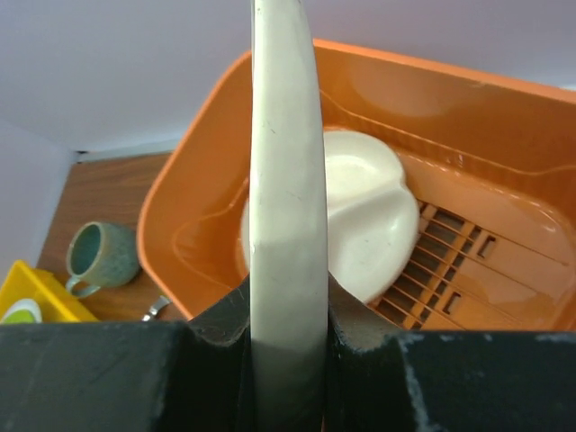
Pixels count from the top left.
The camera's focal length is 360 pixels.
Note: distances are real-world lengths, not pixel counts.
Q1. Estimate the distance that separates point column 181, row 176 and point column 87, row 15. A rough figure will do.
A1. Roughly 223 millimetres.

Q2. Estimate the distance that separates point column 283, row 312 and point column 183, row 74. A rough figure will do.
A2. Roughly 492 millimetres.

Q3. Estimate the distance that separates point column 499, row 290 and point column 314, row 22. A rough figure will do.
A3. Roughly 319 millimetres.

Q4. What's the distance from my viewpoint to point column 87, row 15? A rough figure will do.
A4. Roughly 407 millimetres.

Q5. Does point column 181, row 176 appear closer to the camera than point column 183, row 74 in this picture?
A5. Yes.

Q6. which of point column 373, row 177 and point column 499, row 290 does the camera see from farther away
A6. Point column 373, row 177.

